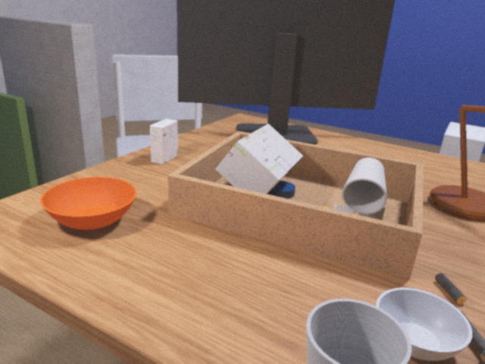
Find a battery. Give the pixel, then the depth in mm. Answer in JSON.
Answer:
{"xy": [450, 288], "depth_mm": 545}

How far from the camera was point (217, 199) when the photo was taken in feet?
2.16

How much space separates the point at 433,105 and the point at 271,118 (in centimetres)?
304.4

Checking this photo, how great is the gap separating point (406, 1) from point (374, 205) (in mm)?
3424

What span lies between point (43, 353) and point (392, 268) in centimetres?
124.6

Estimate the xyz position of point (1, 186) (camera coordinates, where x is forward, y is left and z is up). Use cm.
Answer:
(194.8, 115.9, -2.4)

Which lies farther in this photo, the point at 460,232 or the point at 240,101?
the point at 240,101

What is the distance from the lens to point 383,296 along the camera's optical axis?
484 millimetres

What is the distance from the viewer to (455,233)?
70.9 centimetres

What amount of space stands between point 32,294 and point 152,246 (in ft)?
0.56

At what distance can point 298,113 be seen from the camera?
427.1 centimetres

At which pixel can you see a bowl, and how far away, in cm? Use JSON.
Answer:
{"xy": [89, 202], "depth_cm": 71.6}

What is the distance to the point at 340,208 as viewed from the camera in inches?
27.04

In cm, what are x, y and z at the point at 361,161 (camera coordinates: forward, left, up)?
(70.5, -20.6, 3.6)

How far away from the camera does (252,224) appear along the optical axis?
0.65 meters

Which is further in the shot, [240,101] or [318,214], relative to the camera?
[240,101]

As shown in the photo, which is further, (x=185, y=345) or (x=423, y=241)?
(x=423, y=241)

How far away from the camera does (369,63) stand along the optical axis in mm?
1114

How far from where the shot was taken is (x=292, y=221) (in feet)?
2.04
